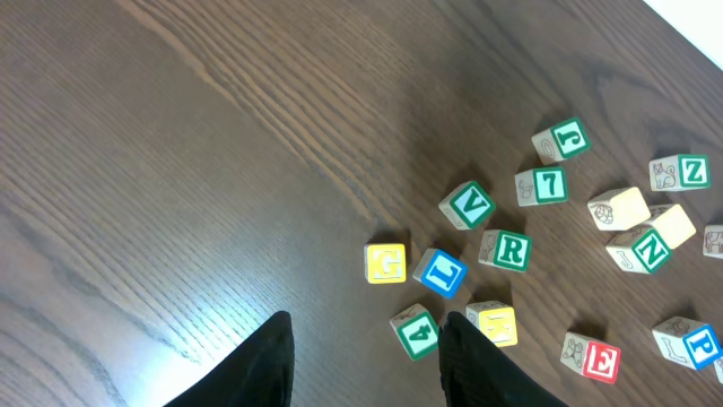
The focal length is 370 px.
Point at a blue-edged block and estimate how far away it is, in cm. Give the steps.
Pixel: (441, 271)
Endpoints: (430, 289), (450, 255)
Size in pixels = √((450 − 430)² + (289 − 255)²) = 39 px
Physical size ≈ 3.1 cm
Distance = focal length × physical size ÷ size in pixels = 370 × 3.1 ÷ 39 = 29.4 cm
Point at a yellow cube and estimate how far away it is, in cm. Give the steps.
Pixel: (385, 259)
Endpoints: (365, 263), (406, 263)
Size in pixels = 406 − 365 = 41 px
Physical size ≈ 3.2 cm
Distance = focal length × physical size ÷ size in pixels = 370 × 3.2 ÷ 41 = 28.9 cm
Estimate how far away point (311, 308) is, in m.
0.312
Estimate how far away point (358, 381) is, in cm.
31.1
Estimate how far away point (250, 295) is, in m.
0.308
